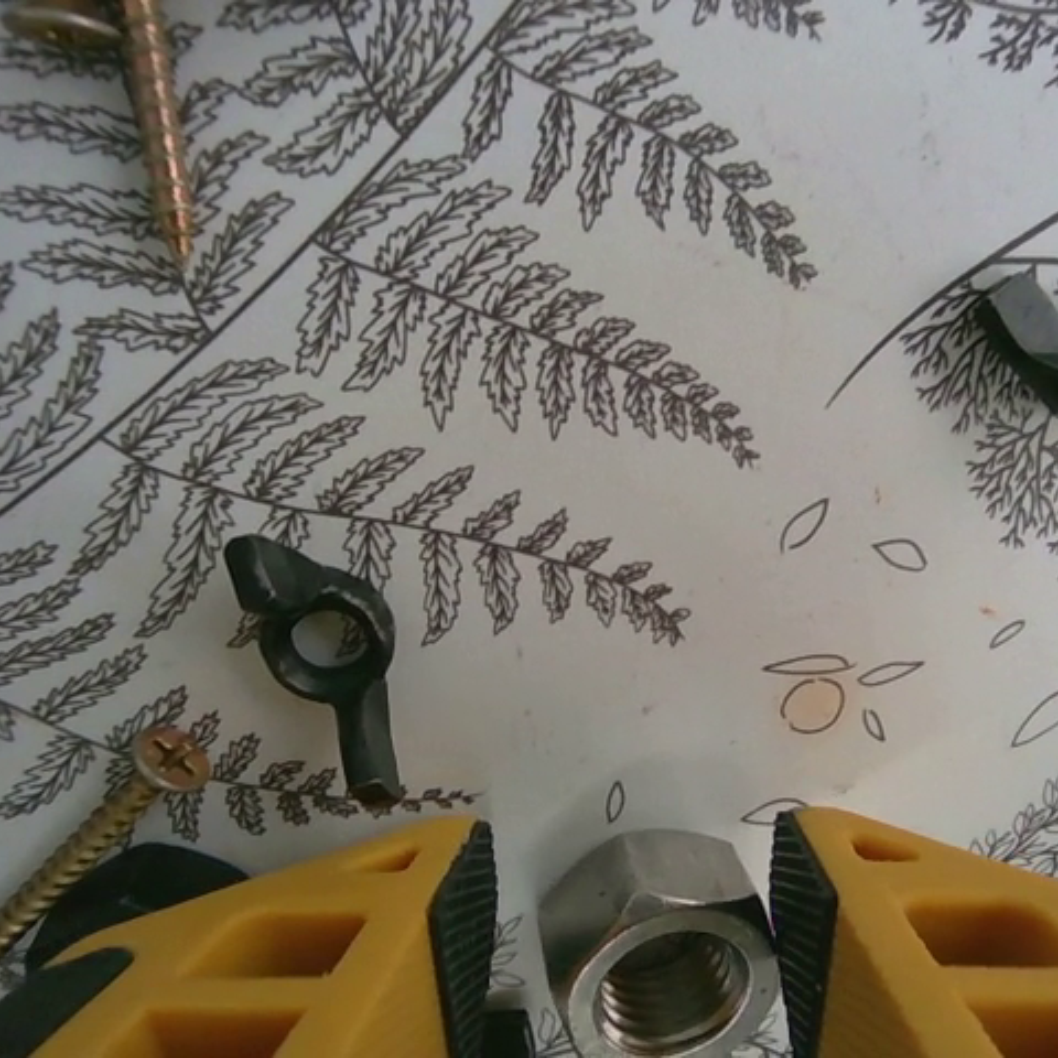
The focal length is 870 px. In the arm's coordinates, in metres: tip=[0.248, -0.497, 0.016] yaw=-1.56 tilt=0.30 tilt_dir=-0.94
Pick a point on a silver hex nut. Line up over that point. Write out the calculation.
Silver hex nut: pixel (653, 970)
Where the gripper would land: (634, 852)
Gap right in the picture ≈ 0.002 m
Gap up in the picture ≈ -0.015 m
Picture right, in the arm's axes = (cos(yaw), sin(yaw)) = (cos(-1.56), sin(-1.56)) = (0.011, -1.000)
Picture up, in the arm's axes = (-sin(yaw), cos(yaw)) = (1.000, 0.011)
Move = gap right * picture right + gap up * picture up = 0.002 * (0.011, -1.000) + (-0.015) * (1.000, 0.011) = (-0.015, -0.002) m
New position = tip + move = (0.248, -0.497) + (-0.015, -0.002) = (0.233, -0.499) m
Distance to move = sqrt((-0.015)^2 + (-0.002)^2) = 0.015 m
Lined up already (within 0.02 m)? 0.015 < 0.02, so yes
